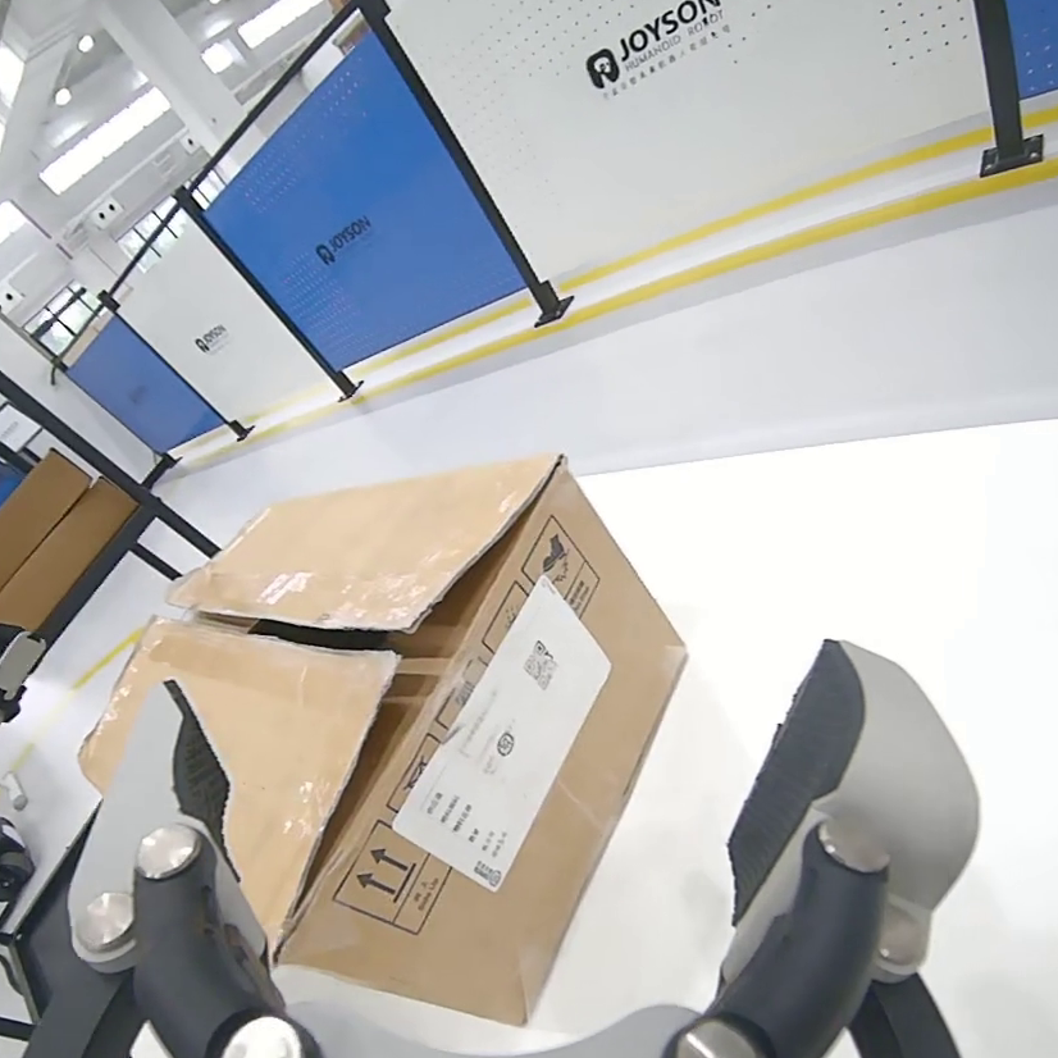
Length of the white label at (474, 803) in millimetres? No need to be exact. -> 123
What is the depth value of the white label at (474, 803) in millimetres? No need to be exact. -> 265
